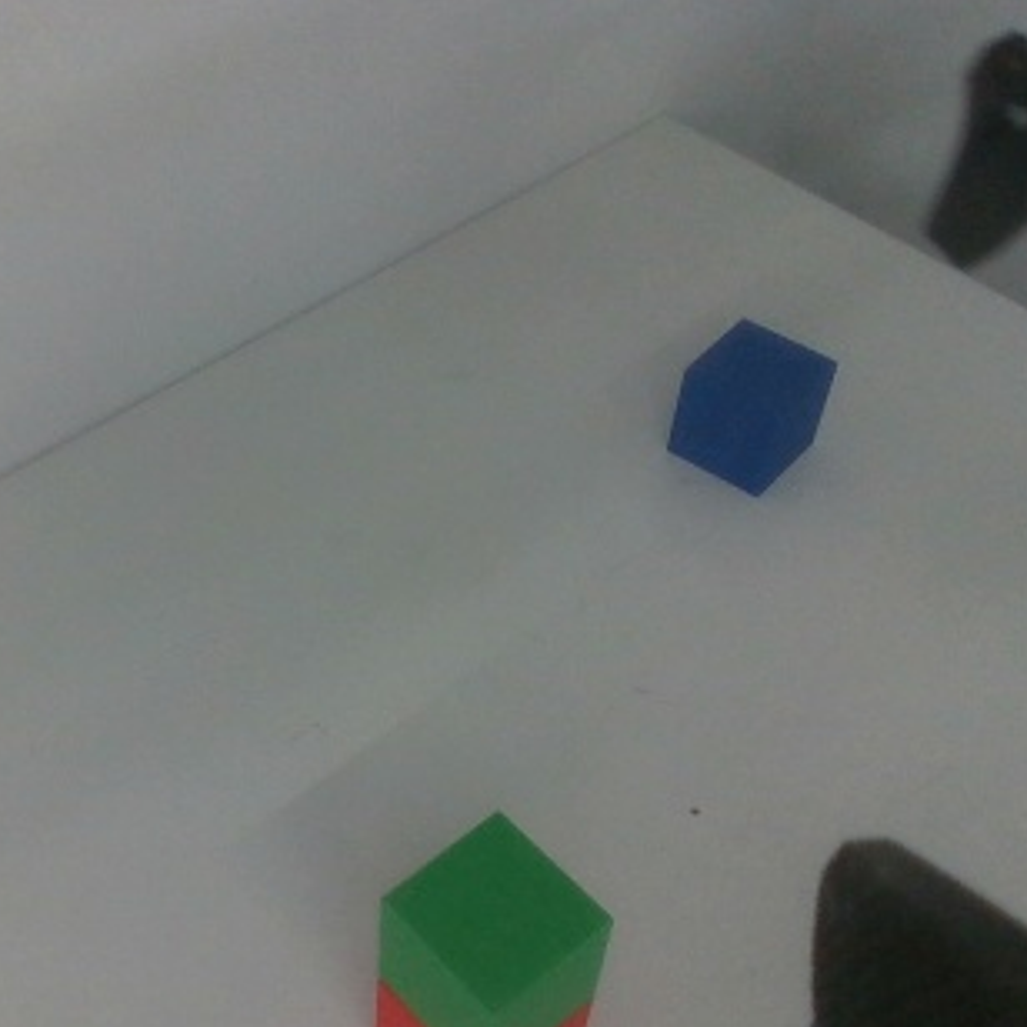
- What gripper opening do I need for the blue cube at [761, 378]? (in cm)
- About 6.5 centimetres.
- From the blue cube at [761, 378], how far is the green cube at [495, 928]? (in cm)
- ~35.3 centimetres
- Who is nearer to the camera, the green cube at [495, 928] or the blue cube at [761, 378]?
- The green cube, I think.
